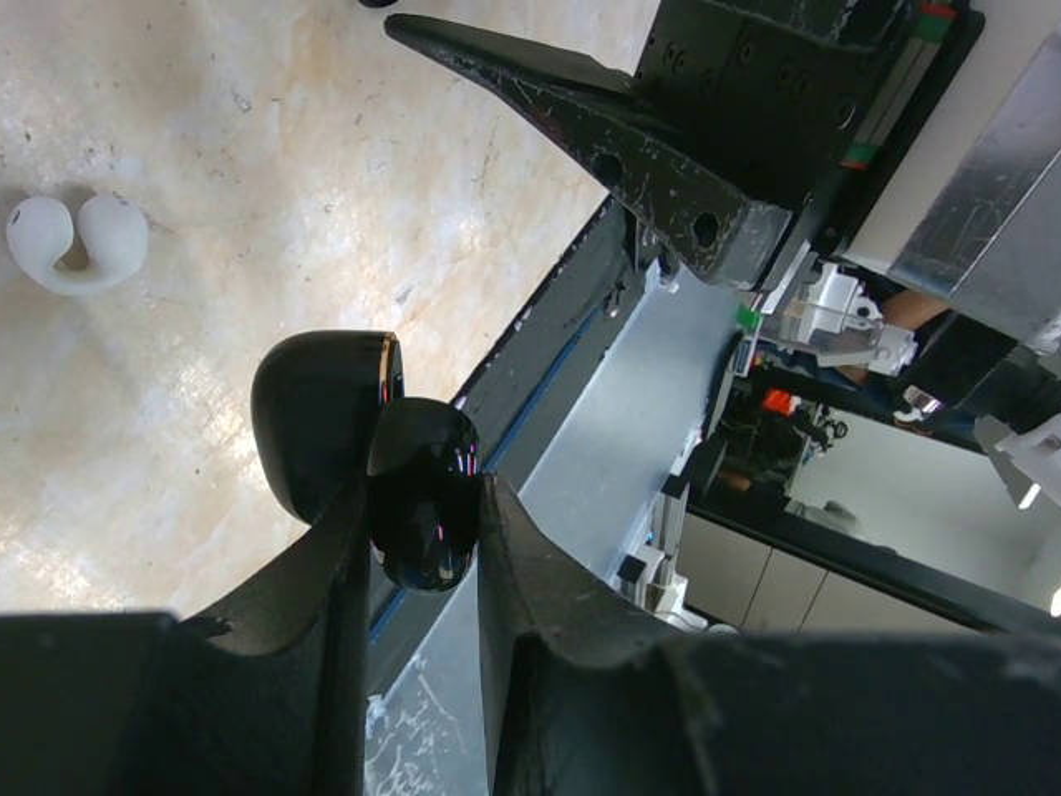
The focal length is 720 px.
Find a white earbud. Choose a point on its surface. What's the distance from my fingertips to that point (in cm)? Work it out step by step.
Where the fingertips would meet: at (429, 491), depth ≈ 14.9 cm
White earbud: at (111, 219), depth ≈ 15.1 cm
Forward = object depth − fingertip depth = 15.1 − 14.9 = 0.2 cm
Right of the fingertips ≈ -6.7 cm
Down from the fingertips ≈ -5.7 cm
Total distance = √(forward² + right² + down²) = √(0.2² + (-6.7)² + (-5.7)²) = 8.8 cm
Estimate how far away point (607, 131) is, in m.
0.175
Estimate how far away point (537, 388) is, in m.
0.420
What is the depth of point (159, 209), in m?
0.173
